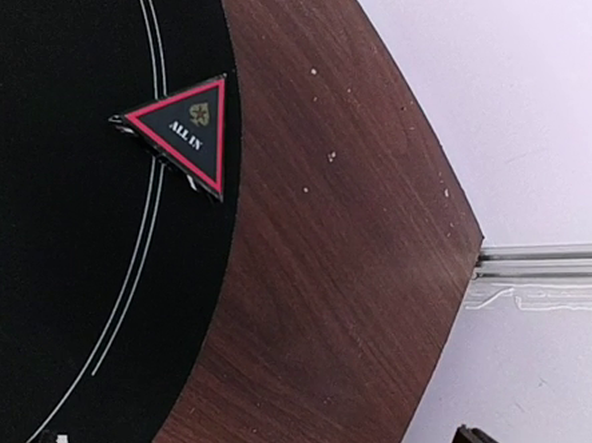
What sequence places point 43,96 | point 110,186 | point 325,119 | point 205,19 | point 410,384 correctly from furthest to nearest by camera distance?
point 410,384, point 325,119, point 205,19, point 110,186, point 43,96

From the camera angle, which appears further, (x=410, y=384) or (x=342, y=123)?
(x=410, y=384)

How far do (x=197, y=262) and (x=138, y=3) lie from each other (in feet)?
0.453

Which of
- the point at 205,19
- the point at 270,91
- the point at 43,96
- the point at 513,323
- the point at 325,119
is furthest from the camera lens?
the point at 513,323

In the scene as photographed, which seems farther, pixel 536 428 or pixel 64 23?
pixel 536 428

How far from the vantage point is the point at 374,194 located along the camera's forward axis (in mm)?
331

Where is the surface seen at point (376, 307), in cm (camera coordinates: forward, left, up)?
(32.6, -5.9, -6.3)

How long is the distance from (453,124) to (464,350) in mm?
238

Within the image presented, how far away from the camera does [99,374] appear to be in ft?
0.600

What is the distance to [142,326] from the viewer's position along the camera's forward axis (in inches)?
7.85

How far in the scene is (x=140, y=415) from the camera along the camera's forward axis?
195mm

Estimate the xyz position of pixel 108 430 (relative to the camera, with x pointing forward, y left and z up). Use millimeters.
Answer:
(182, 85, -98)

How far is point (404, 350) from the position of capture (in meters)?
0.350

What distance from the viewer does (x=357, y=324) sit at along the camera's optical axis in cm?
31.1

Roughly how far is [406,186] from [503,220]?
0.163 meters

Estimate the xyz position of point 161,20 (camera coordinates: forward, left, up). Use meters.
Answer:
(0.214, 0.069, 0.106)

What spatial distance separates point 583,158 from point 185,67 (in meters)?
0.343

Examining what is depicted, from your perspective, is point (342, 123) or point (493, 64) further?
point (493, 64)

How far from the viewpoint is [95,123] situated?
0.619ft

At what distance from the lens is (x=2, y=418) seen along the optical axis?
149 millimetres

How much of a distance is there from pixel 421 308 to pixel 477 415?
136 millimetres

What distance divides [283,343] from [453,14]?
277mm

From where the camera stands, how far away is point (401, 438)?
347 millimetres
